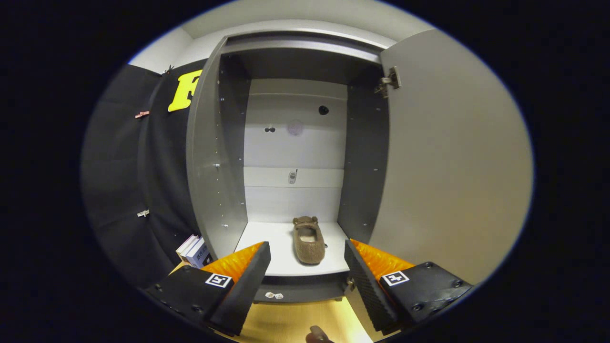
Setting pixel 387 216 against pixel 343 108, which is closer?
pixel 387 216

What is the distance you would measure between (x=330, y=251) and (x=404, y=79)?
50.1cm

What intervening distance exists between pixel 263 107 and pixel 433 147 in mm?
480

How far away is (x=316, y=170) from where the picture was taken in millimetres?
522

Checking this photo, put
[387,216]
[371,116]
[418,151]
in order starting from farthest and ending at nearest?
[371,116]
[387,216]
[418,151]

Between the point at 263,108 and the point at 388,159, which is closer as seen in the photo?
the point at 388,159

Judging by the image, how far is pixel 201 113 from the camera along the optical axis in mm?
186

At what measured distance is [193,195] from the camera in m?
0.193

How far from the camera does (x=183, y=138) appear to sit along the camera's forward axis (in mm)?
537

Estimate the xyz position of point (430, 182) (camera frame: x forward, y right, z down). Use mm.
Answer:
(179, 178, 7)

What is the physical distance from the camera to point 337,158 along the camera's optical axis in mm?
522

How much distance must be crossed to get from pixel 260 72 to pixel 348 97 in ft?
1.017

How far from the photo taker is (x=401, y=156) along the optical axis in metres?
0.241

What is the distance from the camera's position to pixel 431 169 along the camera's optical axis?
177 millimetres

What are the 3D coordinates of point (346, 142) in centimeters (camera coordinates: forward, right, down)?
(50.3, 12.7, -13.7)

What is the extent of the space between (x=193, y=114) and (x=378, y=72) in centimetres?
38.9

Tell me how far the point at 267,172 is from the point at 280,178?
0.160 ft

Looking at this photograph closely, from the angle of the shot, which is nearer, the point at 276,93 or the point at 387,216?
the point at 387,216

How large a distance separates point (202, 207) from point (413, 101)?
1.337ft

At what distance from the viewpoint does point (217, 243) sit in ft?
0.827

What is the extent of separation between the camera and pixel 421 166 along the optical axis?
0.638 feet

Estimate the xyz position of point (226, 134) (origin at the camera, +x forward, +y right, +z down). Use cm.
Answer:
(31.2, -19.1, -11.4)

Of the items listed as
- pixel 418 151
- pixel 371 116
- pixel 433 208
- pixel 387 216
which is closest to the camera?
pixel 433 208
